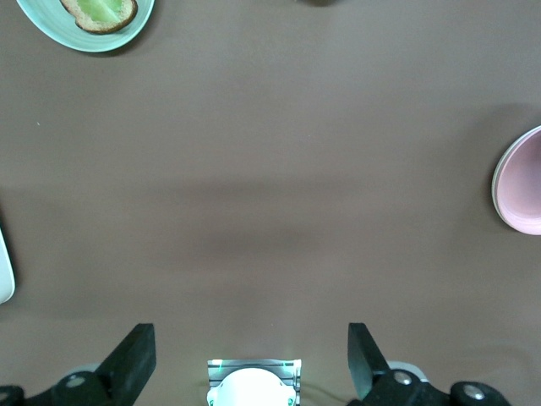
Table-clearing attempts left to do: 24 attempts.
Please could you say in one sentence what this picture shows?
The picture shows a mostly empty brownish-grey surface seen from above a gripper, with a few items around the edges, including a teal plate of food and a pink dish.
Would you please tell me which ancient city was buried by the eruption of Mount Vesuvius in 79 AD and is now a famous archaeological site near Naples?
Pompeii
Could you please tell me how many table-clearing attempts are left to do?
There are 24 attempts left to do.
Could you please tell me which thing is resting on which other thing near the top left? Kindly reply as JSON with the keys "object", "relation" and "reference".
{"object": "slice of bread with a green topping", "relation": "on", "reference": "light teal plate"}
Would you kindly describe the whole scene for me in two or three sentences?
A plain brownish-grey surface fills most of the view, with a teal plate holding bread with a green topping at the top left and a round pink dish at the right edge. Part of a white object shows at the left edge. Two dark gripper fingers reach in from the bottom, with a bright white rounded item between them.
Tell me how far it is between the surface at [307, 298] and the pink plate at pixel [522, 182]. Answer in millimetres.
435 mm.
